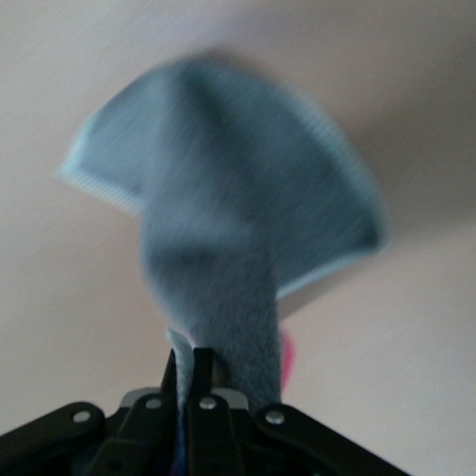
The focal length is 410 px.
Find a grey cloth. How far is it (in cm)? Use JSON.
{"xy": [253, 196], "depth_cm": 19.3}
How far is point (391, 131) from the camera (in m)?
0.20
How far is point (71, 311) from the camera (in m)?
0.27
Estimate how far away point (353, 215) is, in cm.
21.6
